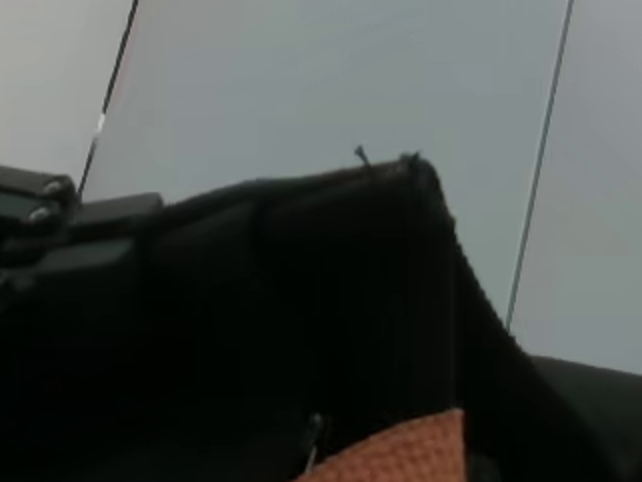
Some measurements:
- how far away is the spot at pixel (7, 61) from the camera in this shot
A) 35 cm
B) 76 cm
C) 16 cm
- B) 76 cm
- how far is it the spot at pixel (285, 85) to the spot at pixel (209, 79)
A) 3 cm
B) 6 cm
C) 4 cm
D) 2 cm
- B) 6 cm
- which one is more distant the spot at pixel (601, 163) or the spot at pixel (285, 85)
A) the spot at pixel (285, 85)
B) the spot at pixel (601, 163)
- A) the spot at pixel (285, 85)
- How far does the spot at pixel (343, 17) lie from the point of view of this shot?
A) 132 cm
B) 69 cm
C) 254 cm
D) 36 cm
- B) 69 cm
